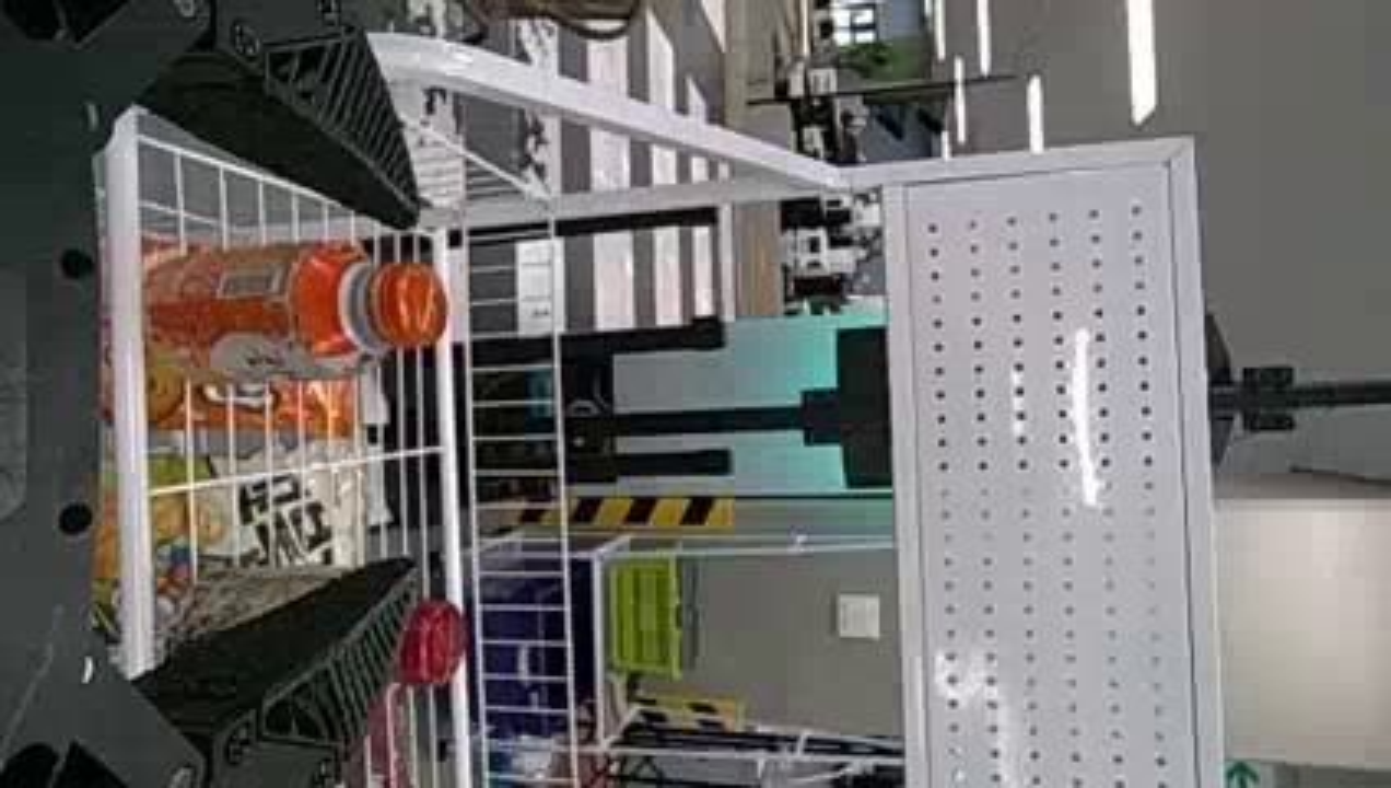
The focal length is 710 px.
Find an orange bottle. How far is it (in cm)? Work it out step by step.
Pixel: (287, 310)
Endpoints: (293, 243), (300, 378)
Size in the image = √((300 − 293)² + (378 − 243)²) = 135 px
Real size ≈ 6.2 cm
Depth = focal length × real size ÷ size in the image = 710 × 6.2 ÷ 135 = 32.6 cm
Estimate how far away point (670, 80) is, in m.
4.498
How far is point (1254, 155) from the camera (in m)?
2.708
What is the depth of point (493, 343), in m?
1.873
